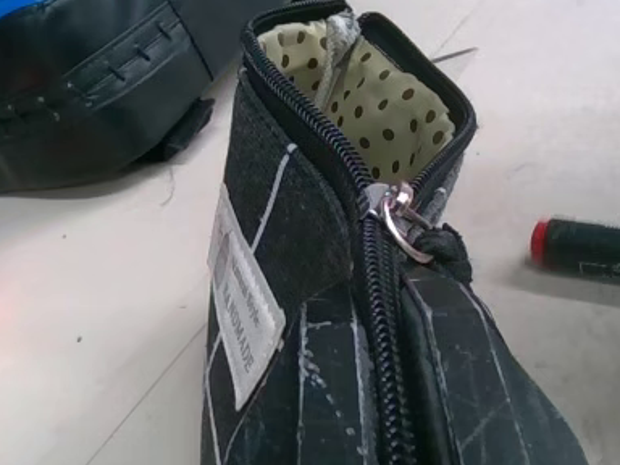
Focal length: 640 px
i need the depth for the grid pouch near [351, 364]
Use centimeters. -> 6.7 cm
How far off is the surface at [509, 380] from whoever took this picture, in centimeters? -> 6.5 cm
What's the depth of the surface at [50, 184] in this frame, in centimeters? -> 42.2 cm
Find the distance between the grid pouch near [351, 364] and the small white label near [241, 297]. Use centimeters. -> 8.2 cm
Tell me the distance from the viewpoint to the surface at [527, 454]. Use centimeters. -> 5.9 cm
I'd like to know which is nearer the camera: the small white label near [241, 297] or the surface at [302, 139]. -> The surface at [302, 139]
Let me know the depth of the surface at [91, 4]. Use centimeters. -> 34.4 cm
